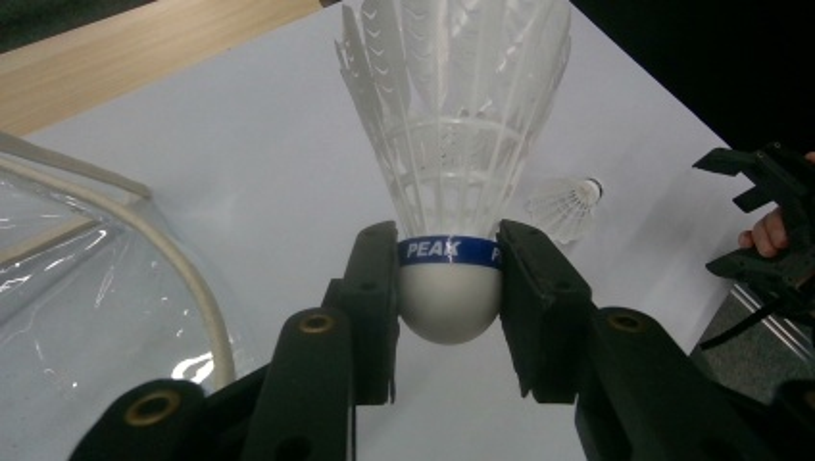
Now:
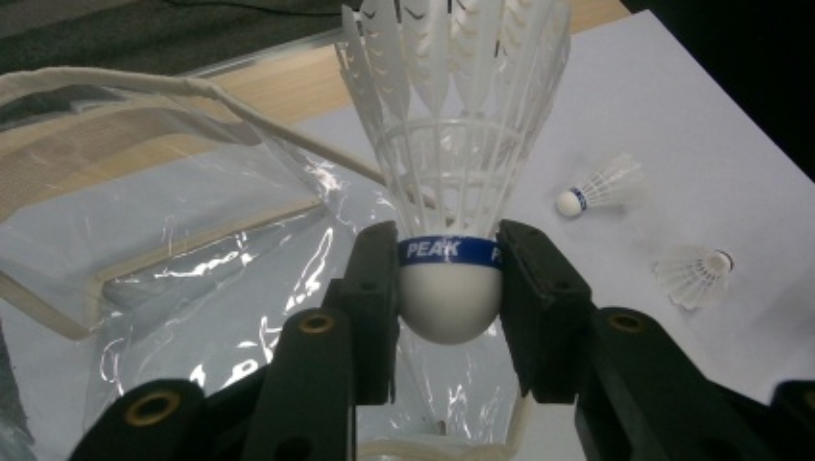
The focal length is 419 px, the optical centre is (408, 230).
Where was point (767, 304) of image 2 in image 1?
[639, 223]
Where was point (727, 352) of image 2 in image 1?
[606, 279]
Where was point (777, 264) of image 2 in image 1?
[645, 181]
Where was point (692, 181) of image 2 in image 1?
[558, 110]
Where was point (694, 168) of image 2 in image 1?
[559, 96]
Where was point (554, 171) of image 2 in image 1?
hidden
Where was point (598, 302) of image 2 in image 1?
hidden
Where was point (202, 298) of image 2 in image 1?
out of view
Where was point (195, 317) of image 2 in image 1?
out of view
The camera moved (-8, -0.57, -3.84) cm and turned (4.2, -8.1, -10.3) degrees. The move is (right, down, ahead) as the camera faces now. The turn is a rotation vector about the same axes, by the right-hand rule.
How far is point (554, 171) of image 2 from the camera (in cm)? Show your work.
Same point in image 1: hidden, so can't triangulate
Depth by eye ≈ 44.9 cm
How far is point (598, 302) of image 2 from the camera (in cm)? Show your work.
Same point in image 1: hidden, so can't triangulate
Depth by eye ≈ 39.8 cm
